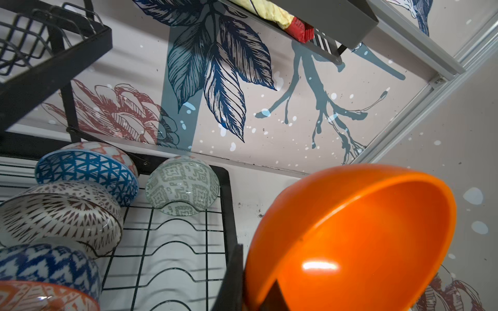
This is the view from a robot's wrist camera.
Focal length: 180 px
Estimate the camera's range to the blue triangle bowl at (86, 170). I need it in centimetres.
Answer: The depth is 22.7 cm.
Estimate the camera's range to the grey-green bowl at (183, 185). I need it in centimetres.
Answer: The depth is 34.8 cm.
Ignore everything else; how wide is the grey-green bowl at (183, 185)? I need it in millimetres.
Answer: Best guess: 119 mm.
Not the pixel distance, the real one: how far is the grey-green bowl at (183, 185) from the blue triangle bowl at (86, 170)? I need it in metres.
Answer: approx 0.152 m
